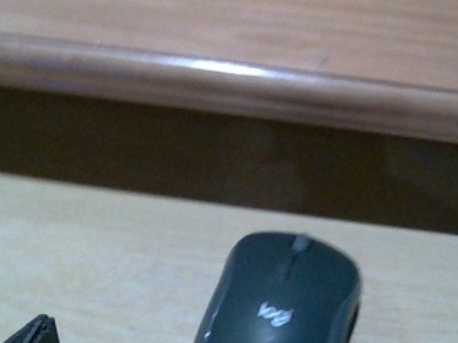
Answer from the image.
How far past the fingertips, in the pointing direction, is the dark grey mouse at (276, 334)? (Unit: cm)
7.5 centimeters
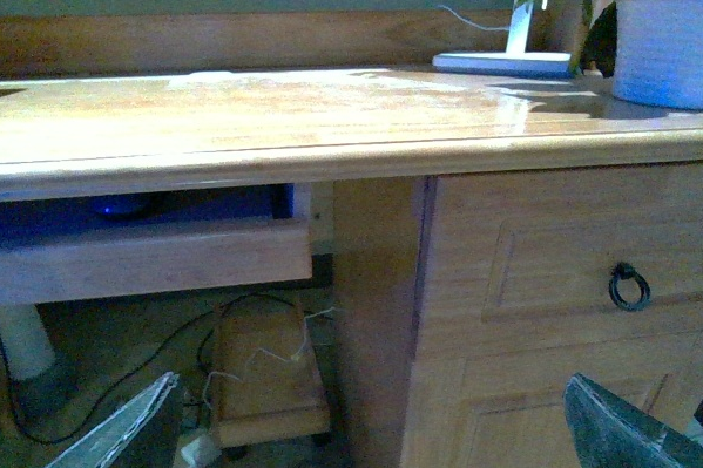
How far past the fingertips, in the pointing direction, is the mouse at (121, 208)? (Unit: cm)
25.0 centimeters
